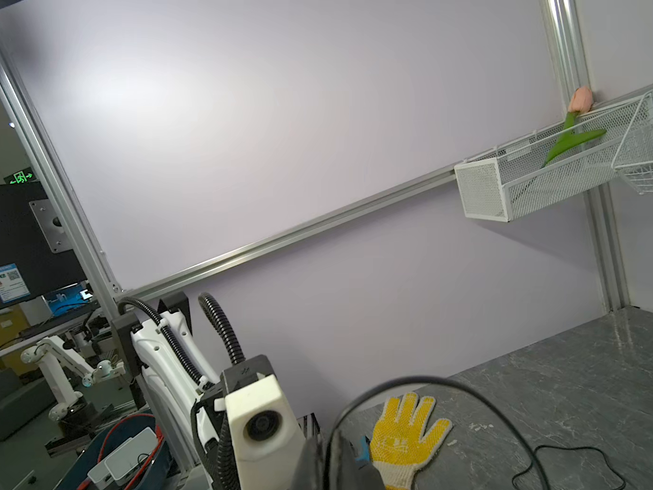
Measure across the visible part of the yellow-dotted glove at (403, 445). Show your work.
Physical span ≈ 11.5 cm
Edges: (374, 428), (430, 460)
Span in pixels = √((430 - 374)² + (460 - 428)²) = 64 px
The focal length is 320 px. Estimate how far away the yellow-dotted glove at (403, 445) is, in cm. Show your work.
Depth = focal length × physical span / span in pixels = 320 × 11.5 / 64 = 57.5 cm
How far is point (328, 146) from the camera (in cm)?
64.1
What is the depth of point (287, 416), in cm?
17.6
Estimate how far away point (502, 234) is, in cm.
69.7
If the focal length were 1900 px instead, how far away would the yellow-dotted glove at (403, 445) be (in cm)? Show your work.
Depth = focal length × physical span / span in pixels = 1900 × 11.5 / 64 = 341.4 cm
